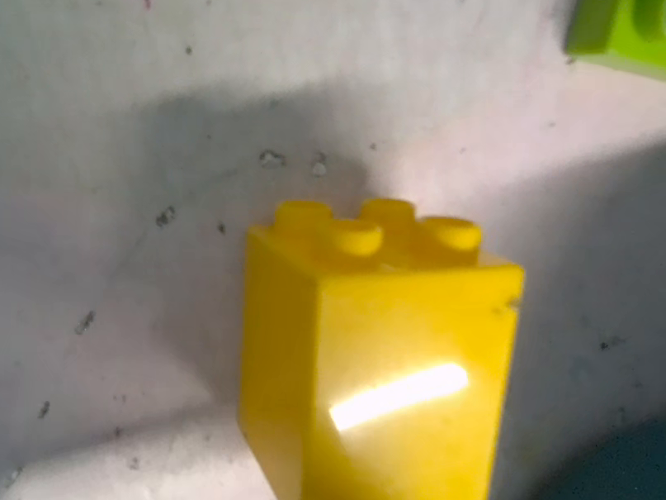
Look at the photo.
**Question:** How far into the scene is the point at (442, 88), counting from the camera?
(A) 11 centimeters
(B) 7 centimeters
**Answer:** A

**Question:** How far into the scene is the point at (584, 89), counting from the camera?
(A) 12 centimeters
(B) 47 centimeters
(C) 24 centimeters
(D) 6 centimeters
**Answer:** A

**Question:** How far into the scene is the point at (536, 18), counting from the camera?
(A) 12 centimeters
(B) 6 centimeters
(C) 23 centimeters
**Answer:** A

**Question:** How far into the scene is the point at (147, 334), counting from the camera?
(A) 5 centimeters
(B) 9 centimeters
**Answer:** B

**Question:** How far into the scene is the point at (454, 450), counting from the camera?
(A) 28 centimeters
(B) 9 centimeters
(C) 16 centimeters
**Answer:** B

